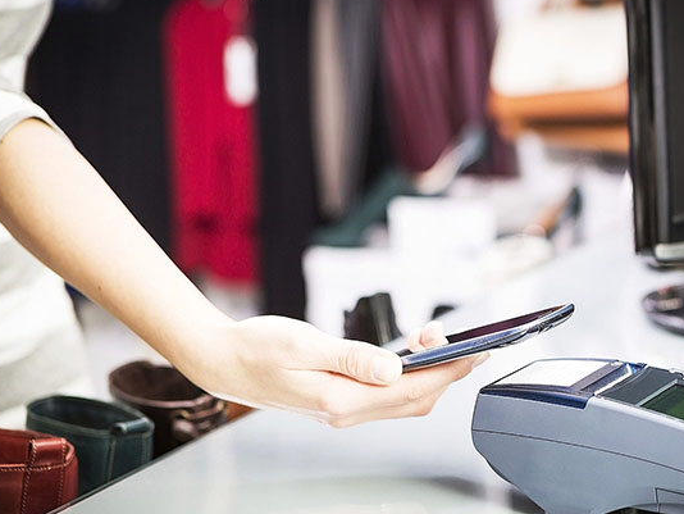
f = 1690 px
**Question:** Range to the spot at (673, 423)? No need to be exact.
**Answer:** 99 cm

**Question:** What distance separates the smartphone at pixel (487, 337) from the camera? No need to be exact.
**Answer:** 100 cm

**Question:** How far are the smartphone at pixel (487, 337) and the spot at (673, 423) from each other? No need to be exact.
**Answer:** 12 cm

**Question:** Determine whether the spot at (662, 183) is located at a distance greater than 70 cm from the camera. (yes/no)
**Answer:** Yes

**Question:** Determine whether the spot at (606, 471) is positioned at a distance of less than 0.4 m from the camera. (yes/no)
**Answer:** No

